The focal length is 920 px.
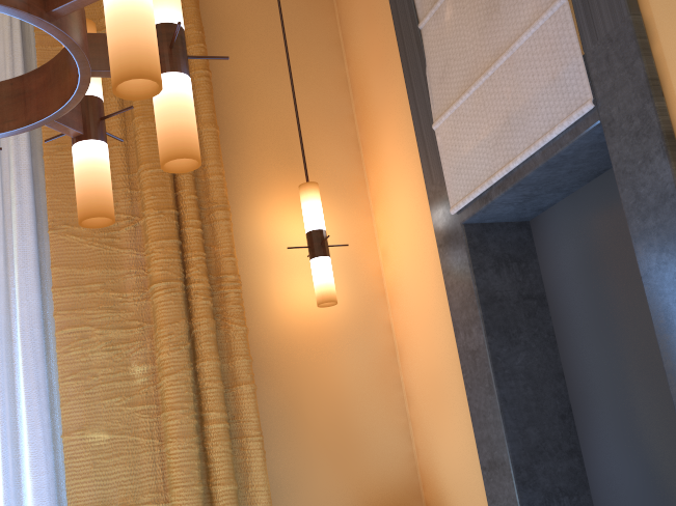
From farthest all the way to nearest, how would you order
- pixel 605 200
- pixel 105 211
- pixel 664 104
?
1. pixel 605 200
2. pixel 664 104
3. pixel 105 211

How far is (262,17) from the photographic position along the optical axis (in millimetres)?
4375

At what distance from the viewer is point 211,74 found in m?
3.98

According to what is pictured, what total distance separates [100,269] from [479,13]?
1.71 m

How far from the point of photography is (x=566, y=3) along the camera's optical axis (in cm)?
276

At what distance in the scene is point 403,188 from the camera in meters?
3.95

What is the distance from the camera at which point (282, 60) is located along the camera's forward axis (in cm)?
434

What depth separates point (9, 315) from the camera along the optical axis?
346cm

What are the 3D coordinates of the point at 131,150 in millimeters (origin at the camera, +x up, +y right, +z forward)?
(423, -855, 3777)

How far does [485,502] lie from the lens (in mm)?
3434

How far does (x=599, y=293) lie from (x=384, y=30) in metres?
1.58

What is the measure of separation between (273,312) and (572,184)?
4.58 ft

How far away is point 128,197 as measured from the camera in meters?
3.70

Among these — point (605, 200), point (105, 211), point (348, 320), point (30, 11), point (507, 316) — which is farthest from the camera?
point (348, 320)

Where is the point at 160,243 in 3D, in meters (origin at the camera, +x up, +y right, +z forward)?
(0.04, -0.70, 3.61)

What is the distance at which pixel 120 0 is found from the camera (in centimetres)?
157

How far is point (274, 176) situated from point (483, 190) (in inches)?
47.1

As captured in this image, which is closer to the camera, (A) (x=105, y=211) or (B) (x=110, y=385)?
(A) (x=105, y=211)

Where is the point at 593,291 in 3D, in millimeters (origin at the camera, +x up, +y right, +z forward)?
(-134, 872, 3195)

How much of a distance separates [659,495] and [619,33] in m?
1.43

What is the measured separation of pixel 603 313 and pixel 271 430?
1.42 metres

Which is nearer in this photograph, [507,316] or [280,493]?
[507,316]
